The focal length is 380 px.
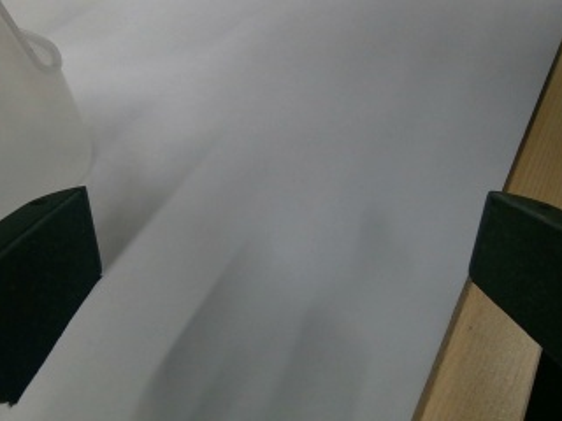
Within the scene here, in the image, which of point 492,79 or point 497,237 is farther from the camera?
point 492,79

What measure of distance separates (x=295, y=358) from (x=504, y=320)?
7.0 cm

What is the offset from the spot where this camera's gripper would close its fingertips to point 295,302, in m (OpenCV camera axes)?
(0.002, 0.026, 0.020)

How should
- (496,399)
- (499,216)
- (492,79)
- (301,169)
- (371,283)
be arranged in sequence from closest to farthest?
(499,216)
(496,399)
(371,283)
(301,169)
(492,79)

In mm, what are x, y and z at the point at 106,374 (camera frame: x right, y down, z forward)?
(-56, 53, 119)

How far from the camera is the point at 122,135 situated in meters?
0.176

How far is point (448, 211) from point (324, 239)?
51mm

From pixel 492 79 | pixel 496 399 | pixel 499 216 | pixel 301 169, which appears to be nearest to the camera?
pixel 499 216

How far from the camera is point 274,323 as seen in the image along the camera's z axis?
5.07 inches

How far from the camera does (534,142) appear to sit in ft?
0.586

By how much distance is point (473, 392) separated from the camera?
116 mm

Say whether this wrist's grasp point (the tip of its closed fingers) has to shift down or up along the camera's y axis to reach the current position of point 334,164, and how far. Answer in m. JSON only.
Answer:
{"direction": "up", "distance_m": 0.027}

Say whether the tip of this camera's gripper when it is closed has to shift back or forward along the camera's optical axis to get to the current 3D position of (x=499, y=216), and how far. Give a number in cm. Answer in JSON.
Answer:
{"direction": "back", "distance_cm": 2.7}

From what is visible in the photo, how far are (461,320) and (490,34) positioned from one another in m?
0.169

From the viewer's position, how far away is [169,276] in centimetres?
13.8

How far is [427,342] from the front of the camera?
12.6 cm

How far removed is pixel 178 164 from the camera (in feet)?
0.549

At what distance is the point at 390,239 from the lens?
14.7 centimetres

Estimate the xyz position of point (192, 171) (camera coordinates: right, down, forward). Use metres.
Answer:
(-0.039, -0.017, 0.165)

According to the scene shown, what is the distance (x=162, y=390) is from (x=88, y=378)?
0.082ft

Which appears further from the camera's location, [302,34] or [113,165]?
[302,34]

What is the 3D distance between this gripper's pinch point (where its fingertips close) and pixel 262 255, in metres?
0.034

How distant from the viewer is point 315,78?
199 millimetres

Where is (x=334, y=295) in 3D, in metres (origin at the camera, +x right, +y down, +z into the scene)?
(0.018, 0.030, 0.134)

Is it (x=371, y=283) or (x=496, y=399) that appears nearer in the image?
(x=496, y=399)

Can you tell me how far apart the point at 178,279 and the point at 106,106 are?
0.350 ft

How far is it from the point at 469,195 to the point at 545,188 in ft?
0.108
